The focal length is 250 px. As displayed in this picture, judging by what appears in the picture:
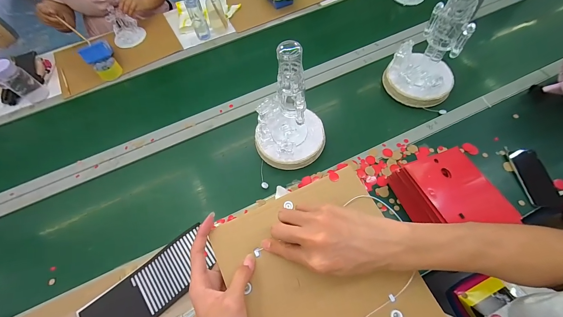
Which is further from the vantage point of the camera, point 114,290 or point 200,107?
point 200,107

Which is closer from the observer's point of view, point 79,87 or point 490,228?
point 490,228

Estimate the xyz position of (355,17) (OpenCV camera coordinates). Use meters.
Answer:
(0.348, -0.664, 1.187)

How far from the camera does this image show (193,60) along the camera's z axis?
103.6cm

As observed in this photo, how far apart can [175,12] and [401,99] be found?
105.0cm

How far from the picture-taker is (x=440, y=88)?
2.590 ft

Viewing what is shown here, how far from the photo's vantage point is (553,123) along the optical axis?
31.88 inches

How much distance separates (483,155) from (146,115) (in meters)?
1.220

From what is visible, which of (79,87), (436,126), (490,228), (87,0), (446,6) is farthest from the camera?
(87,0)

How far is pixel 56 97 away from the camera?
3.122 ft

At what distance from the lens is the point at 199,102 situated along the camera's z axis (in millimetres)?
1119

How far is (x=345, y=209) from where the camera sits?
0.277 m

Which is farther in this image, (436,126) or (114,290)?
(436,126)

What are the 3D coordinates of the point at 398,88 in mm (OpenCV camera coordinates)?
(385, -230, 831)

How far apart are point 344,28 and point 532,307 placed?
1237mm

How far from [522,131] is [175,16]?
1.451 m

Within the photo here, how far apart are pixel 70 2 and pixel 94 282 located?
1.157 m

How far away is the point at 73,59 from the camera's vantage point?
40.37 inches

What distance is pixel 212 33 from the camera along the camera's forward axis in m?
1.056

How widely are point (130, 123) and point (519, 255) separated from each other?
1.206m

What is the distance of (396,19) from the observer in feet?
3.765

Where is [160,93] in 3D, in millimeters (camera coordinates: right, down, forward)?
(-508, -271, 1052)

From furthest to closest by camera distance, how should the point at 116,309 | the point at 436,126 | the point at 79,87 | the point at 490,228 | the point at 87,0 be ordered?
the point at 87,0 > the point at 79,87 > the point at 436,126 > the point at 116,309 > the point at 490,228
